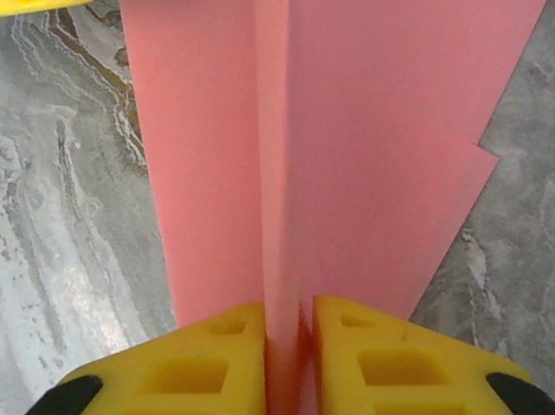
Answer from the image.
Question: What is the depth gap between the gripper fingertips and the paper plane located at (389, 20), along the approach direction only?
A: 2cm
B: 4cm
Answer: B

Question: What's the left-right separation from the fingertips to the paper plane located at (389, 20)?
A: left: 2cm
B: right: 2cm
Answer: B

Question: As viewed from the wrist camera, by how much is the paper plane located at (389, 20) above or below the gripper's line?
A: up: 5cm
B: down: 5cm
Answer: A

